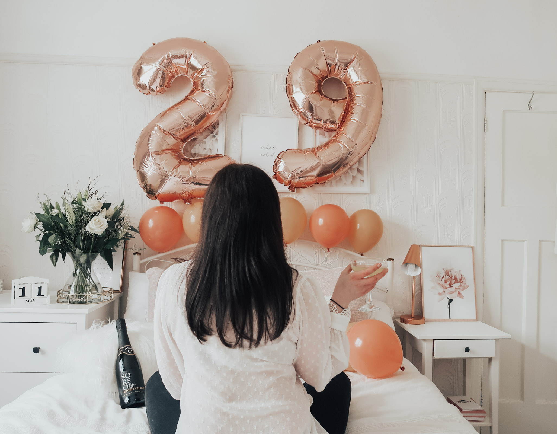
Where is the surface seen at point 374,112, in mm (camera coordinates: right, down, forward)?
(512, -555, 1944)

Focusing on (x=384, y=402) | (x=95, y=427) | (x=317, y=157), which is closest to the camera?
(x=95, y=427)

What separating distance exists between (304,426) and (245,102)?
174 cm

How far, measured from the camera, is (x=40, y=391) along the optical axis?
1.23m

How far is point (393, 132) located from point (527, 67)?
912mm

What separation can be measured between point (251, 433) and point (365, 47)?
2.08 meters

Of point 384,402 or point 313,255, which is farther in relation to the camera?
point 313,255

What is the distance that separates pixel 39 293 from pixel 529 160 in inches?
109

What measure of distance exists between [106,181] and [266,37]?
124 centimetres

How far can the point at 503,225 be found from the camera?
216cm

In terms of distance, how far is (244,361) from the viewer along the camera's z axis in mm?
822

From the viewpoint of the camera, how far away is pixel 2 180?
208 centimetres

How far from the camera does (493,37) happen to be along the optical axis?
2.20 meters

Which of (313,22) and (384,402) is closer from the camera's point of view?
(384,402)

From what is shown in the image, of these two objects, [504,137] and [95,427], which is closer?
[95,427]

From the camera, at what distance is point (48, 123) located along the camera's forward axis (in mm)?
2100

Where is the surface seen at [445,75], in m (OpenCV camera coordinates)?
(0.99, -0.84, 2.18)

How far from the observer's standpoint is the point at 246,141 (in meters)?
2.10

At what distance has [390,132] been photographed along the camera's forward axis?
2.16 metres

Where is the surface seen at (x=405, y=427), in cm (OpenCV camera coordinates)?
(39, 65, 114)

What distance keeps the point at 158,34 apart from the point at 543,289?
2703 millimetres

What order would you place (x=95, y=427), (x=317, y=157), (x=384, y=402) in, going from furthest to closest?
(x=317, y=157) > (x=384, y=402) > (x=95, y=427)

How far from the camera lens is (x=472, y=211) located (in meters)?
2.17
